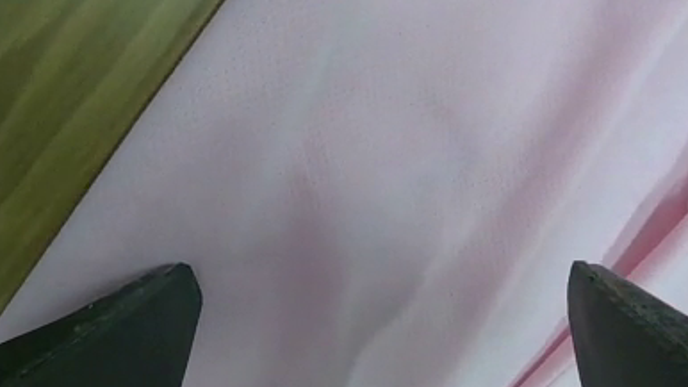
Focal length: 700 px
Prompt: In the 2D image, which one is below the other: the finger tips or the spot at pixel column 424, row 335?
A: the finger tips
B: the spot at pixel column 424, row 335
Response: B

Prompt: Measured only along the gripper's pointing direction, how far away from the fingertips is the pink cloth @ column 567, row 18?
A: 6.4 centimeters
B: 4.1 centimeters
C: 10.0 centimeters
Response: A

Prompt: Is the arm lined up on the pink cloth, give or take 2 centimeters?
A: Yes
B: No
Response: B

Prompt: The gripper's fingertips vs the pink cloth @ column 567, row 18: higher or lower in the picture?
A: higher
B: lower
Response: B

